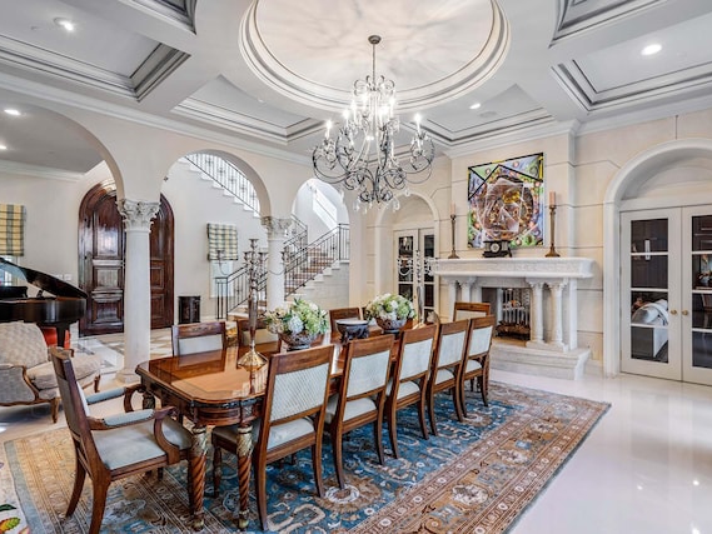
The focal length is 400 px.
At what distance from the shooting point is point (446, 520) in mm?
2149

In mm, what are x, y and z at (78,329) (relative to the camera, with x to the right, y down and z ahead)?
(-5381, 1216, 7868)

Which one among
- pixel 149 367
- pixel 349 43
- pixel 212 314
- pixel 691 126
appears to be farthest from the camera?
pixel 212 314

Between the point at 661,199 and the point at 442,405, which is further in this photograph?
the point at 661,199

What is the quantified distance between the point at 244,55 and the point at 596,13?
9.25 feet

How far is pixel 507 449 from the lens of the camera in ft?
9.75

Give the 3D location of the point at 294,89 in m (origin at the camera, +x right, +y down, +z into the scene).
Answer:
(-0.66, -1.94, 4.36)

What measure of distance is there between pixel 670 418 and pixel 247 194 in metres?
9.33

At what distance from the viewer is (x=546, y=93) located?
408 centimetres

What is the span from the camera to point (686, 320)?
14.9 feet

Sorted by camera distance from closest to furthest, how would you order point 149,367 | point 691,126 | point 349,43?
point 149,367 < point 349,43 < point 691,126

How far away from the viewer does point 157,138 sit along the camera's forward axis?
4.81m

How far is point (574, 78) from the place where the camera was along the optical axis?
3.99 m

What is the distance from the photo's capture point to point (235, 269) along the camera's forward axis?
9686mm

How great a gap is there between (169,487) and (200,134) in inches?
164

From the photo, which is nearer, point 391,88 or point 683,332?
point 391,88

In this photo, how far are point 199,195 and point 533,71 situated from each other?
7543 mm

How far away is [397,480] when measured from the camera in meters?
2.55

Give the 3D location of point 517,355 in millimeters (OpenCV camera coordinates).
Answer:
(2107, 1158, 5119)

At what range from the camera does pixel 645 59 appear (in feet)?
12.3

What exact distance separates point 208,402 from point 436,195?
17.3ft

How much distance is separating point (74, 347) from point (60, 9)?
221 inches

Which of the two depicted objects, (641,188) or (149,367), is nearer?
(149,367)
